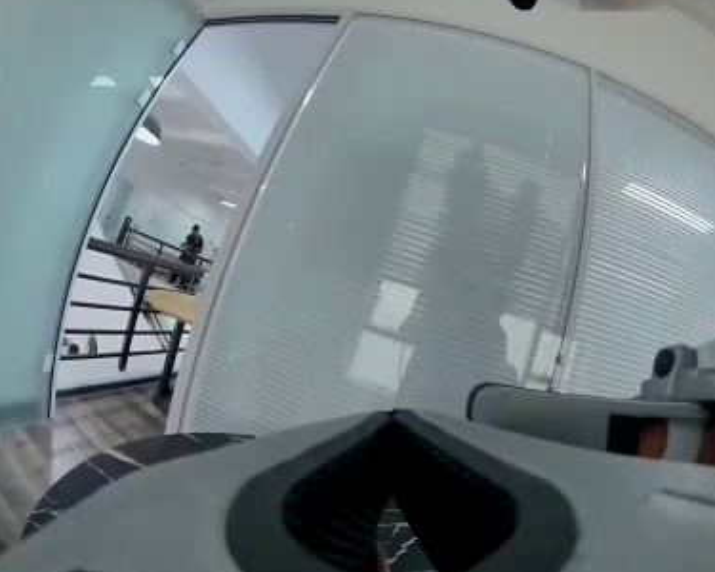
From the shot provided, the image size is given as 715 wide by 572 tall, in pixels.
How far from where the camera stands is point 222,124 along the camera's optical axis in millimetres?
2014

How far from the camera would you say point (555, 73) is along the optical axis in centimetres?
82.9

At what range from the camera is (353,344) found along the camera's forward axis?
83.8cm

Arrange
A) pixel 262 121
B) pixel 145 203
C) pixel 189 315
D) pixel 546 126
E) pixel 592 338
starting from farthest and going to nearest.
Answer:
1. pixel 145 203
2. pixel 262 121
3. pixel 189 315
4. pixel 546 126
5. pixel 592 338

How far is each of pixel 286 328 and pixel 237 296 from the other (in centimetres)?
20.5

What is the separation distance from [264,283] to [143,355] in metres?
1.980

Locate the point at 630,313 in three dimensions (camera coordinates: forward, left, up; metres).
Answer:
(0.692, -0.875, -0.098)

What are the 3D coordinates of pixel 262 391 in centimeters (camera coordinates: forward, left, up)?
(87.0, 30.3, -33.1)

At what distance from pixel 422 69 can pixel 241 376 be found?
4.187 feet

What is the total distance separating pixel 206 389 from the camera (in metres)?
0.904

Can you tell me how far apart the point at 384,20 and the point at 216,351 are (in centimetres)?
150.4

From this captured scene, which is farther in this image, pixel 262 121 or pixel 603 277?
pixel 262 121

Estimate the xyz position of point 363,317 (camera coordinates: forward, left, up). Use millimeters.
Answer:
(843, -16, -93)

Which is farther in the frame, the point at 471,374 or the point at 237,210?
the point at 237,210

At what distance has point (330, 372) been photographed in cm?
84.0

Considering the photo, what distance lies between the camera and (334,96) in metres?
0.966

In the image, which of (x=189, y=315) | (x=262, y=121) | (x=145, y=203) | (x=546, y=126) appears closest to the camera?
(x=546, y=126)

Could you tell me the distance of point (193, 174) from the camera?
6.843ft

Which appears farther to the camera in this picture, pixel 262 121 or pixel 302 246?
pixel 262 121

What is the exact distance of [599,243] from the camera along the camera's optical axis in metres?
0.737

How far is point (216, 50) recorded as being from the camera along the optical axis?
135.9 centimetres

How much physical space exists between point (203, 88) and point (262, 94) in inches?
17.90

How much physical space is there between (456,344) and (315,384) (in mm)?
433
